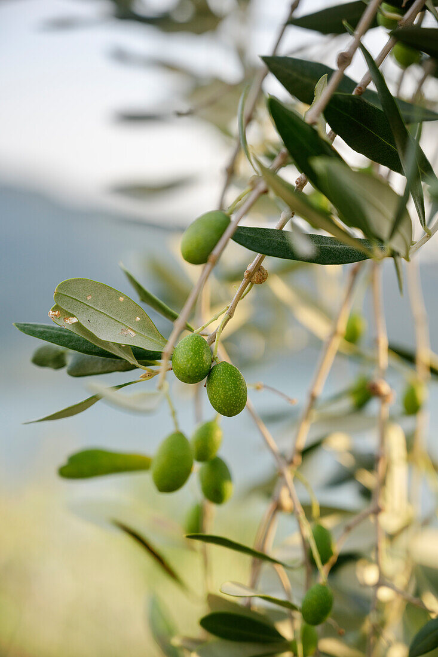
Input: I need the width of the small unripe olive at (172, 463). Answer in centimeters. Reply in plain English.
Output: A gripper closing on the small unripe olive at (172, 463) needs an opening of about 1.5 cm.
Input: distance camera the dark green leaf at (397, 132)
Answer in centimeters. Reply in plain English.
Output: The dark green leaf at (397, 132) is at a depth of 23.2 cm.
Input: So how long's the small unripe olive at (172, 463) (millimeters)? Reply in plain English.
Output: The estimate for the length of the small unripe olive at (172, 463) is 23 mm.
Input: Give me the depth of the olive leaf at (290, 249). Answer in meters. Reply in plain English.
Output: The camera sees the olive leaf at (290, 249) at a depth of 0.242 m.
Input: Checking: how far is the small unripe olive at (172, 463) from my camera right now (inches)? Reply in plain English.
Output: Measured from the camera, the small unripe olive at (172, 463) is 11.2 in away.
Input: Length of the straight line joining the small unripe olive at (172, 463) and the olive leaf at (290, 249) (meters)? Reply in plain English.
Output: The distance from the small unripe olive at (172, 463) to the olive leaf at (290, 249) is 0.095 m.
